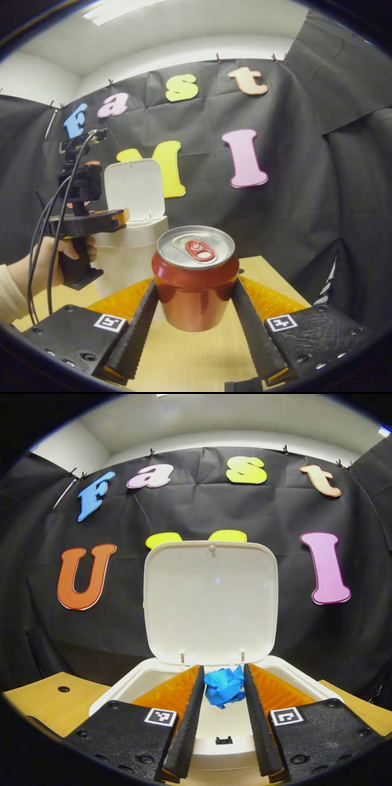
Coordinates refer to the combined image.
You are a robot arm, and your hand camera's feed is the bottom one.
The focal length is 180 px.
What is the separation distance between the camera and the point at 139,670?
19.7cm

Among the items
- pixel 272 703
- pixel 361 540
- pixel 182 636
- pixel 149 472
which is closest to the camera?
pixel 272 703

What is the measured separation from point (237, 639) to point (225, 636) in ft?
0.062

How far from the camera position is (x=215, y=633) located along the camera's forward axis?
8.96 inches

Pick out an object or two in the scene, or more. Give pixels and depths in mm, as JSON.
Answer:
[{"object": "open white bin", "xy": [128, 679], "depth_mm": 165}]

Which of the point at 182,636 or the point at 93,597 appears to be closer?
the point at 182,636

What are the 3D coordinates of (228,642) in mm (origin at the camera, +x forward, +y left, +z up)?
(226, -43, -83)

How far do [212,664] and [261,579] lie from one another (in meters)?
0.153

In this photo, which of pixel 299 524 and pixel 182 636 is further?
pixel 299 524

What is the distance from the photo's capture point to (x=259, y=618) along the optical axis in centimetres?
22.3

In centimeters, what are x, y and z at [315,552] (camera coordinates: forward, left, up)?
(49.2, -41.0, 15.7)

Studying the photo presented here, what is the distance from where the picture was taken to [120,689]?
0.141 m

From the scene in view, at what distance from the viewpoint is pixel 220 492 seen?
1.948 feet

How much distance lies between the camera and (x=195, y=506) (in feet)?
1.945

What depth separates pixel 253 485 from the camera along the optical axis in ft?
1.915

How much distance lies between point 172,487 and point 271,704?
804mm

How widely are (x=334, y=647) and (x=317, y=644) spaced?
0.070 m

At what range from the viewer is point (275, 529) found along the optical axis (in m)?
0.543
